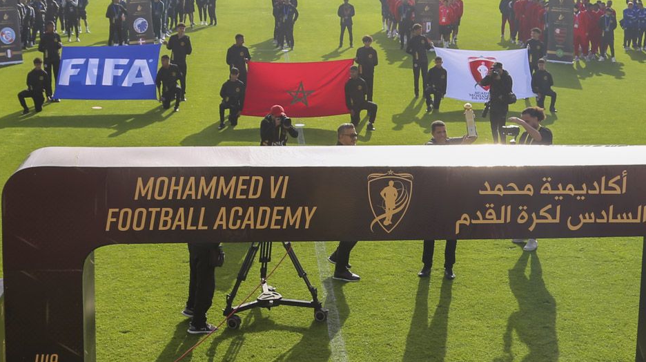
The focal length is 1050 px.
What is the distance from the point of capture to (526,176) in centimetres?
670

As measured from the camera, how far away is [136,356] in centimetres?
1054

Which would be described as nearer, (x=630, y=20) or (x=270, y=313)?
(x=270, y=313)

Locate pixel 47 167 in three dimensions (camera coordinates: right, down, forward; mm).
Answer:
(-1631, -80, 6179)

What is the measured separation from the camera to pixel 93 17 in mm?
43614

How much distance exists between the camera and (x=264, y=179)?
21.2 ft

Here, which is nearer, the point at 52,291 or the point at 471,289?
the point at 52,291

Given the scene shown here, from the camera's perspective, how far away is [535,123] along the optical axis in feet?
45.2

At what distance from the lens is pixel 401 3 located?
3693 cm

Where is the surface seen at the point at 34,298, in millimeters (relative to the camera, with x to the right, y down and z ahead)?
(-1762, 714, 6329)

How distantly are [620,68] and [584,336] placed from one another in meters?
23.5

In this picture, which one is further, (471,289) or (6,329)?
(471,289)

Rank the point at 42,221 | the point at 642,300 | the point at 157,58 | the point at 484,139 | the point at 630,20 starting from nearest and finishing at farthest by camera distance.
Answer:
the point at 42,221 → the point at 642,300 → the point at 484,139 → the point at 157,58 → the point at 630,20

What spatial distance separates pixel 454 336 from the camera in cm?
1116

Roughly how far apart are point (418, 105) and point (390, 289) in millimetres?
14474

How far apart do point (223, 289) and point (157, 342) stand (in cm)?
198

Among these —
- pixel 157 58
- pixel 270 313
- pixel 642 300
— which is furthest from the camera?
pixel 157 58

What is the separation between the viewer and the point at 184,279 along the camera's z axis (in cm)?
1313

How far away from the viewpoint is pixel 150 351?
10.7 metres

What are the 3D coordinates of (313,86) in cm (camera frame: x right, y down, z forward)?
(-21, -203, 2274)

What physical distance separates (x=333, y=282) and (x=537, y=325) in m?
2.72

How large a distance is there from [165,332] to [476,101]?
15.8 m

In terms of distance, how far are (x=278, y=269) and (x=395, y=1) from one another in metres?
26.5
